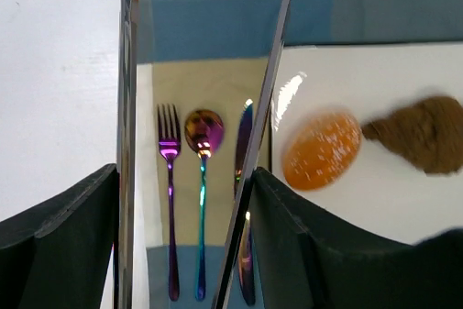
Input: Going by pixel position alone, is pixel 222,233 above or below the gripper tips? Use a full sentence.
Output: In the image, pixel 222,233 is below the gripper tips.
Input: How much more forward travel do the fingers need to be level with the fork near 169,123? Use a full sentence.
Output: Measured along the approach axis, the fingertips are short of the fork near 169,123 by 15.9 centimeters.
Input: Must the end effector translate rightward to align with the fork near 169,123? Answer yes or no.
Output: No
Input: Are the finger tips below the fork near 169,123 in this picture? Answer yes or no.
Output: Yes.
